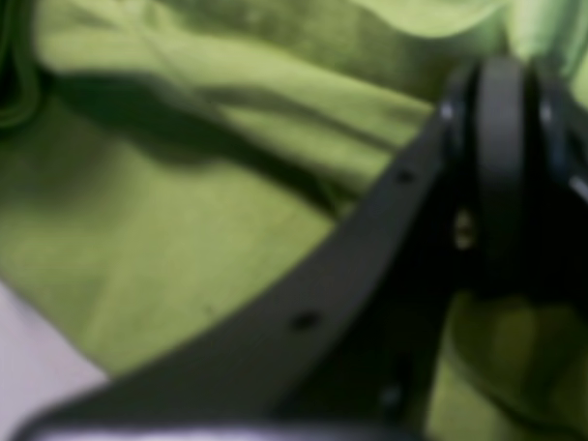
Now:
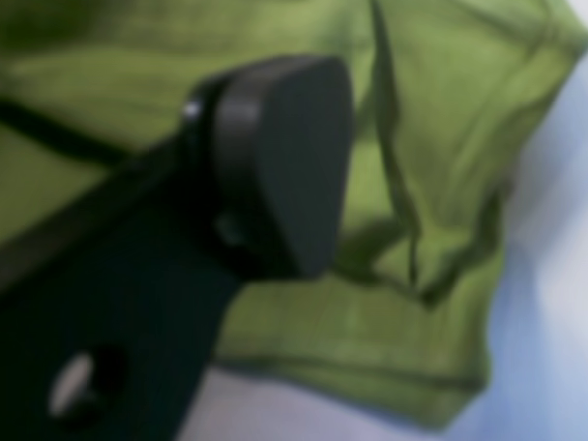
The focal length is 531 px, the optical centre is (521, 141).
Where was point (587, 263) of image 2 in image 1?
out of view
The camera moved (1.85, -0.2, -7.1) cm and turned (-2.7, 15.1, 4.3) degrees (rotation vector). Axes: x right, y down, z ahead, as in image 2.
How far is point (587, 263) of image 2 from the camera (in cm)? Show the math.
Match in image 1: out of view, so can't triangulate
Depth ≈ 19.7 cm
